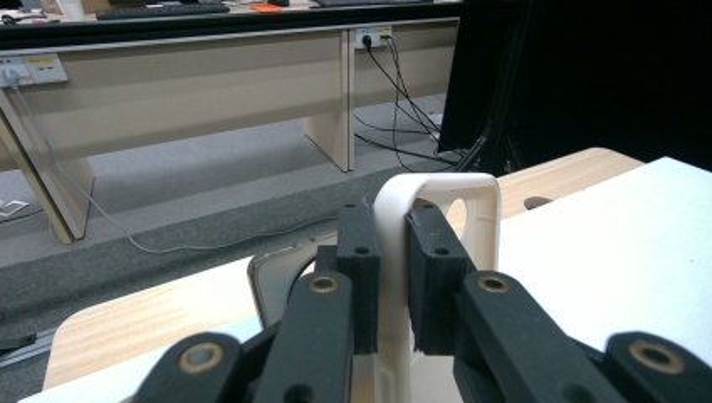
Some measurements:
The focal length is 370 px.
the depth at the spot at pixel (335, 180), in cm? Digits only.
178.3
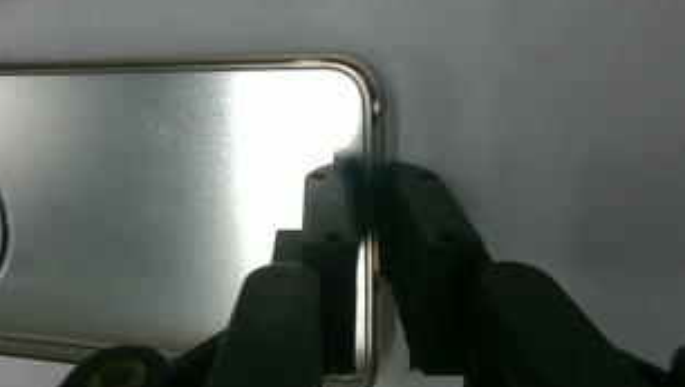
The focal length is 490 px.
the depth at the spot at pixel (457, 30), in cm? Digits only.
9.8
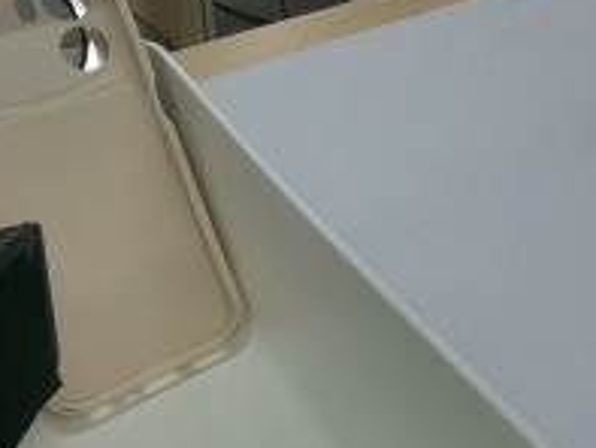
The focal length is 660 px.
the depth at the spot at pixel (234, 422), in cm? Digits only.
24.2
